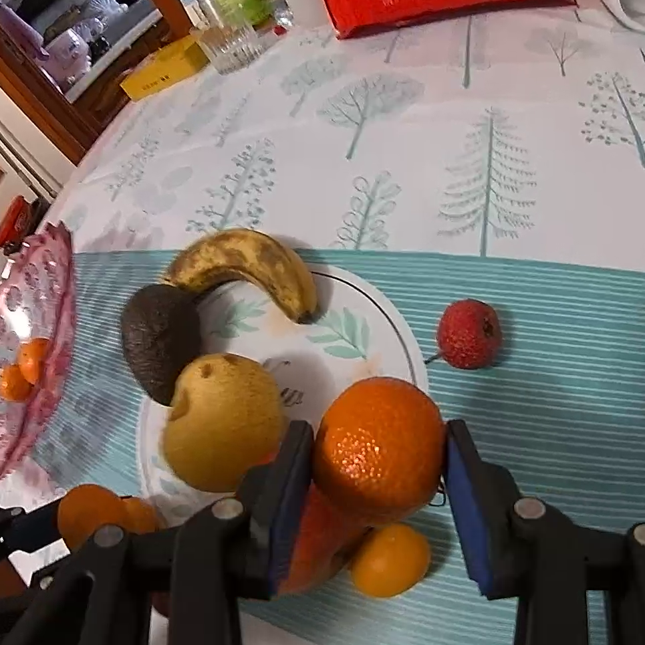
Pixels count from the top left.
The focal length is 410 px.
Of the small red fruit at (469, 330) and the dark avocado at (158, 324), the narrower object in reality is the small red fruit.
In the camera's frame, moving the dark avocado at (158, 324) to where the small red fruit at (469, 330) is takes 17 centimeters right, 0 centimeters down and 4 centimeters back.
